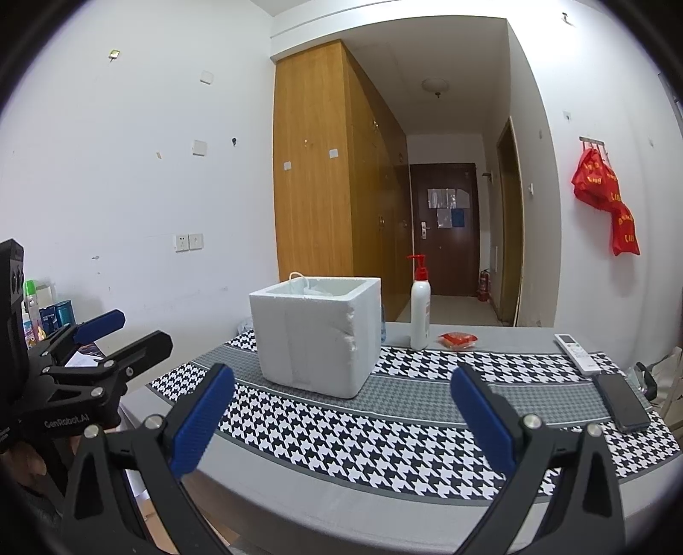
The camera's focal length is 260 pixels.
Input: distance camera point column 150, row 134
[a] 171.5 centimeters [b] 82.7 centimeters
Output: b
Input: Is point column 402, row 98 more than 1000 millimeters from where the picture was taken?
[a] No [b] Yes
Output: b
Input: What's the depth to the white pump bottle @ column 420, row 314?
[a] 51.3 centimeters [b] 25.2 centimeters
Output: a
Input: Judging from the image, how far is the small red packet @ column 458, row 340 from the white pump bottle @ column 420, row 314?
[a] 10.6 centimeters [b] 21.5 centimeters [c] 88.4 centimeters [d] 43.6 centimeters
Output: a
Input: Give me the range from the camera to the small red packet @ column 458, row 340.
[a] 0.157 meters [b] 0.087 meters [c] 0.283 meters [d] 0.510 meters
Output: d
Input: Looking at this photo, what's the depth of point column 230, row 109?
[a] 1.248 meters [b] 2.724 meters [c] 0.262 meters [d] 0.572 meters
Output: a
